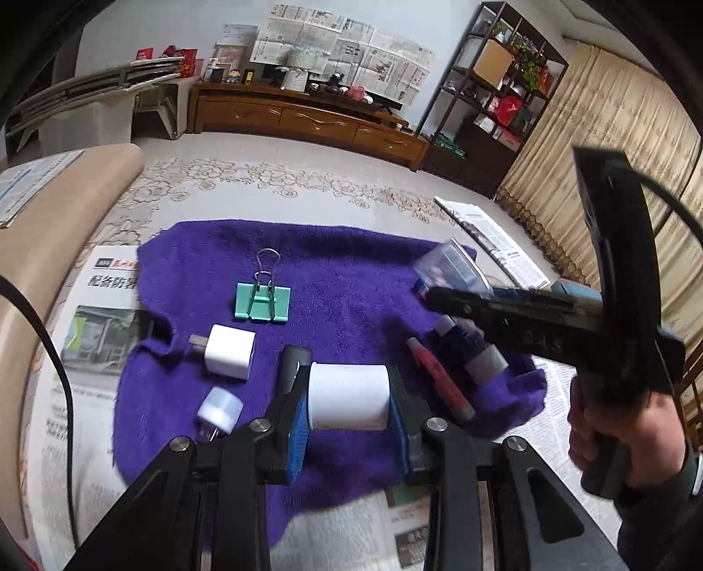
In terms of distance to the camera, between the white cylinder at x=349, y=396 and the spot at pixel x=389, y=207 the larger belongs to the spot at pixel x=389, y=207.
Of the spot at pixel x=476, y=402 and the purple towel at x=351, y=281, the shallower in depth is the spot at pixel x=476, y=402.
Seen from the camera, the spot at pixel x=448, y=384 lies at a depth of 199 mm.
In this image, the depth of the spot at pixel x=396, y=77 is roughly 1427 mm.
